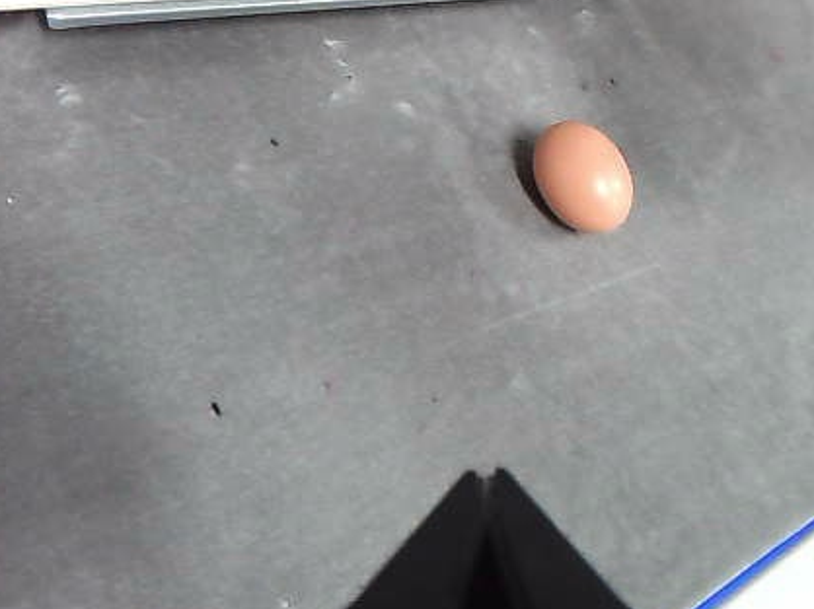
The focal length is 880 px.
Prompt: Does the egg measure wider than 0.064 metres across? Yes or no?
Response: No

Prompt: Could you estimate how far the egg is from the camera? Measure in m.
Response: Its depth is about 0.426 metres.

